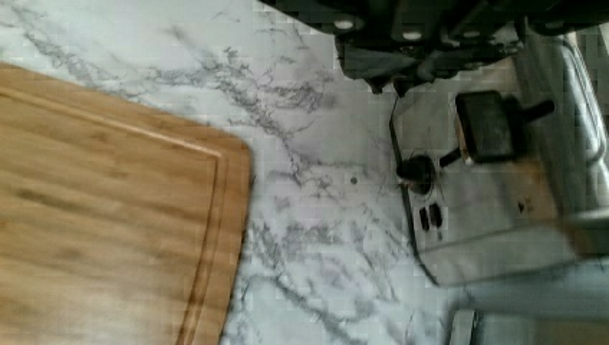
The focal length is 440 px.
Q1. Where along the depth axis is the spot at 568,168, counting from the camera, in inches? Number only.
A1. 8.5

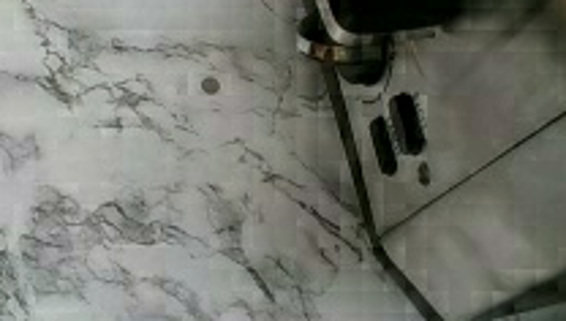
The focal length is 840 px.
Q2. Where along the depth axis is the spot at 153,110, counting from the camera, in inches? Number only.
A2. 10.5

